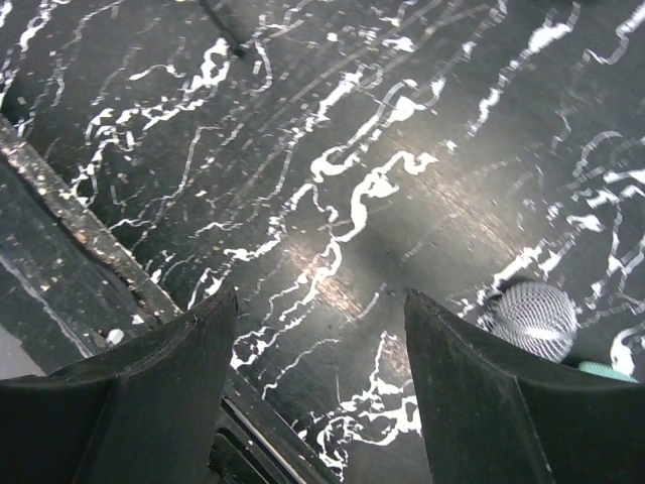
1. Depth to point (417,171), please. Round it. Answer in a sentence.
The distance between the lens and point (417,171) is 0.30 m.
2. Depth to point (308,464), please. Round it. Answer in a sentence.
The distance between the lens and point (308,464) is 0.34 m.
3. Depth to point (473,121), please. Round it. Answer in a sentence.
The distance between the lens and point (473,121) is 0.29 m.
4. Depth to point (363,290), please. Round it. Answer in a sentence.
The distance between the lens and point (363,290) is 0.32 m.
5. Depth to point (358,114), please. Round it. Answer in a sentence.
The distance between the lens and point (358,114) is 0.31 m.
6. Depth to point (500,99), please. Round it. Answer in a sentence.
The distance between the lens and point (500,99) is 0.29 m.
